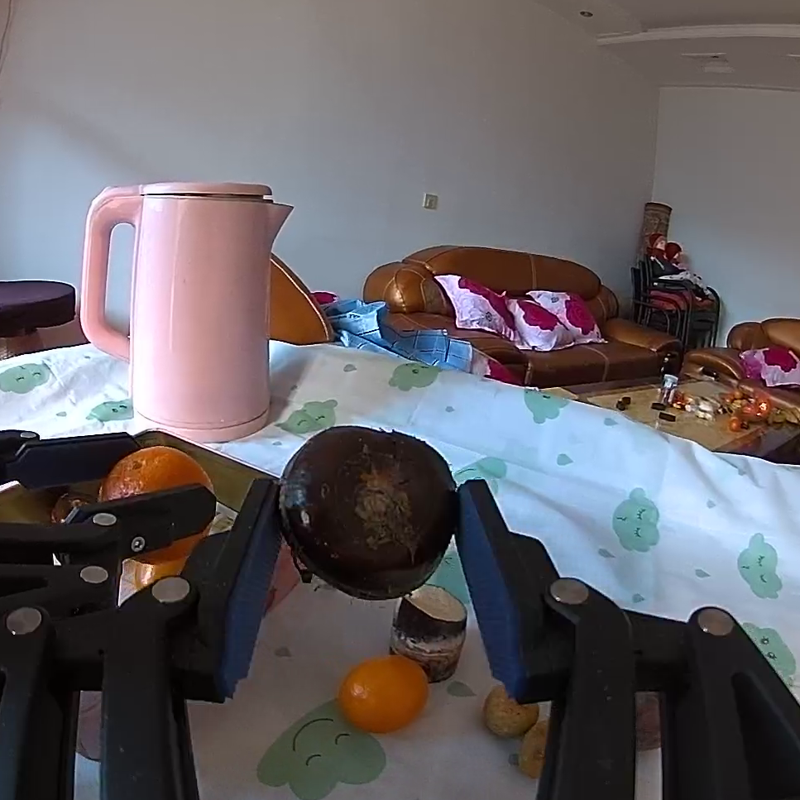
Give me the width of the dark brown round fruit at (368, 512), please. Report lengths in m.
~0.040 meters
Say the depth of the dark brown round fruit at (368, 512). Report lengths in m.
~0.106 meters
